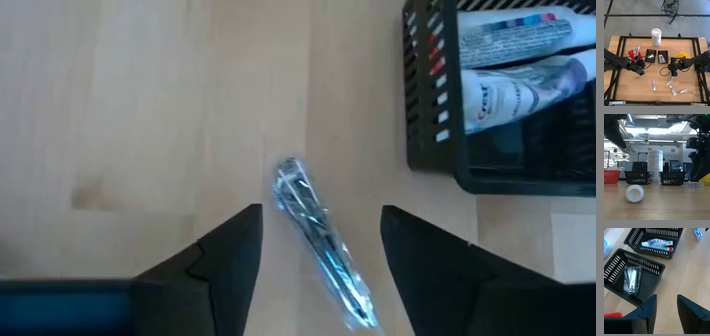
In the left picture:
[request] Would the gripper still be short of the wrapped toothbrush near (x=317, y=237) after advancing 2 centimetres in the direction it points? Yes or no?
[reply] no
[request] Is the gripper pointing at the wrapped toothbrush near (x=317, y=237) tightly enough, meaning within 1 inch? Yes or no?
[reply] yes
